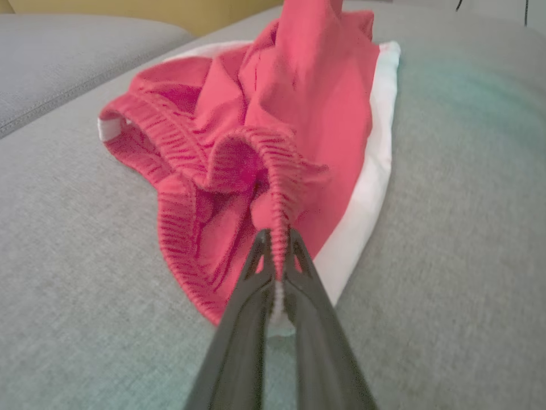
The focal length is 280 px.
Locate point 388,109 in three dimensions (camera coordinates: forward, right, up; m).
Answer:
(0.198, 0.082, 0.068)

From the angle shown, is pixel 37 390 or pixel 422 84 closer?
pixel 37 390

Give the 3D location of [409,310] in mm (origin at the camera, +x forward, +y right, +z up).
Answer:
(117, 60, -46)

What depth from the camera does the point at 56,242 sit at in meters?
0.146

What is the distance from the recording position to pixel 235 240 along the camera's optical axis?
0.133m

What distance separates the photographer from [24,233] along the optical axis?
15.2 cm

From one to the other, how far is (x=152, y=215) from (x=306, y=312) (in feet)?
0.373

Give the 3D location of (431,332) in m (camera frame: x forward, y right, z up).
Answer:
(0.112, 0.067, -0.054)

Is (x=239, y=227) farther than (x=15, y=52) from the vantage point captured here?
No

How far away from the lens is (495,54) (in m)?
0.291

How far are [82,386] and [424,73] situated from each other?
32.2cm

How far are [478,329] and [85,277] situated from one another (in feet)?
0.590

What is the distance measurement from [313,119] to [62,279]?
0.160 metres

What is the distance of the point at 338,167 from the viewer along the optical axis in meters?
0.156

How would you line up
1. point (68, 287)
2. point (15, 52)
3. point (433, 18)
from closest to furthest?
point (68, 287)
point (433, 18)
point (15, 52)

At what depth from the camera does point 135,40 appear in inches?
20.80

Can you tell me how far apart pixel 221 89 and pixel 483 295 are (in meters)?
0.174

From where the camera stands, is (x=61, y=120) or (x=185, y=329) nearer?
(x=185, y=329)

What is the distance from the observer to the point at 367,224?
0.136 m

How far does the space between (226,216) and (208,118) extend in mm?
52

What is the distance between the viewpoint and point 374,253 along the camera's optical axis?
134 millimetres

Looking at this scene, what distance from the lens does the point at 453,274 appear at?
12.8cm

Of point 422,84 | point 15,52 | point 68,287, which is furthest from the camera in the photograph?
point 15,52
